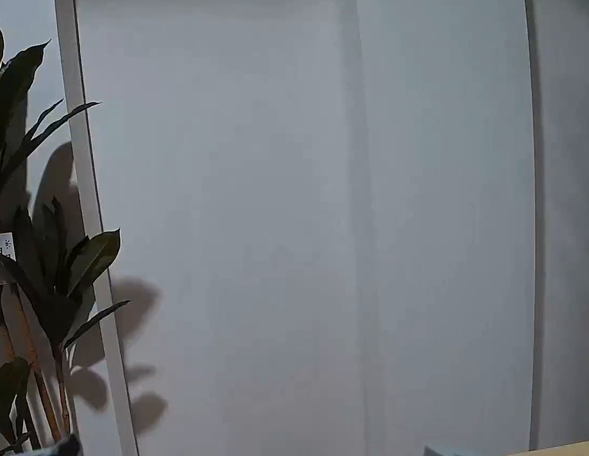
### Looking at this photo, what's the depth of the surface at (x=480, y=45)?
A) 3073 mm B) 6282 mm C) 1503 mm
C)

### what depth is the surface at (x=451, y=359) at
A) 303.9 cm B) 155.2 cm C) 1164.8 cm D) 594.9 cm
B)

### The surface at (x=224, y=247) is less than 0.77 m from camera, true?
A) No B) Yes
A)

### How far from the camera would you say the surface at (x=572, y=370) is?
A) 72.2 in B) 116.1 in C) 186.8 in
A)

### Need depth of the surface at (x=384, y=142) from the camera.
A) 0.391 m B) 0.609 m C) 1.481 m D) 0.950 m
C)

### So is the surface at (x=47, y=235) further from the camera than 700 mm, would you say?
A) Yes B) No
A)

